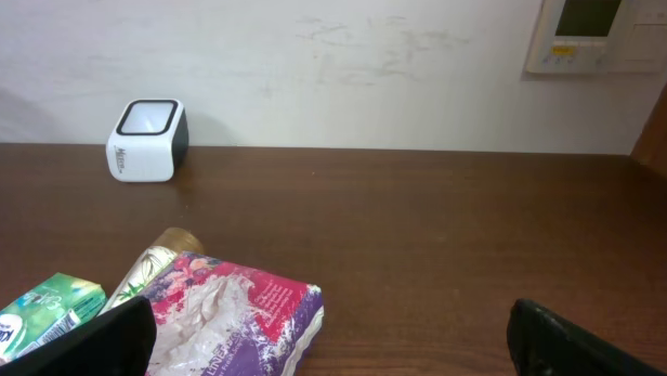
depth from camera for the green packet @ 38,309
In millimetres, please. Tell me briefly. 260 mm, roughly.
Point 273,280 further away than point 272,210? Nope.
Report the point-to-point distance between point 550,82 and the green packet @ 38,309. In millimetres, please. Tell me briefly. Looks like 727 mm.
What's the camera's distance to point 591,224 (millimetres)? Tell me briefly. 450 mm, roughly.
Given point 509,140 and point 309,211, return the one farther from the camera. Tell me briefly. Farther: point 509,140
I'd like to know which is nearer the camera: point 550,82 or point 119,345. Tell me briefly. Pretty sure it's point 119,345.
